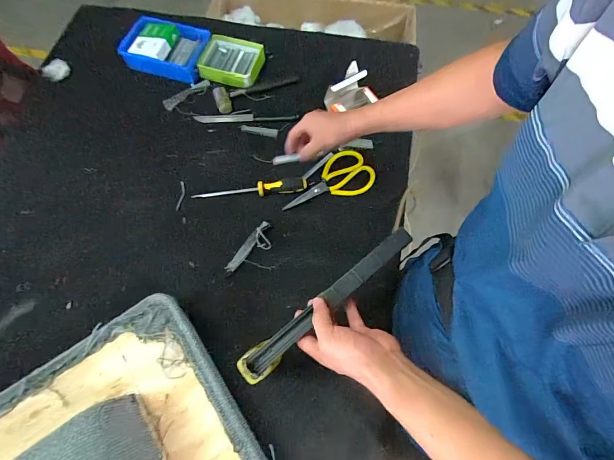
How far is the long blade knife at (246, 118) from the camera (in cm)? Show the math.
Opposite edges: (194, 119), (300, 116)
Physical span parallel to the image plane: about 26.1 cm
Span in the image = sqrt((300 - 194)^2 + (119 - 116)^2) = 106 px
Focal length: about 330 px
Distance from the camera = focal length * physical span / span in the image = 330 * 26.1 / 106 = 81.3 cm
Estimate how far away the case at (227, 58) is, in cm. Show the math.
Opposite edges: (201, 53), (261, 69)
Physical span parallel to the image plane: about 16.1 cm
Span in the image = sqrt((261 - 201)^2 + (69 - 53)^2) = 62 px
Distance from the camera = focal length * physical span / span in the image = 330 * 16.1 / 62 = 85.7 cm
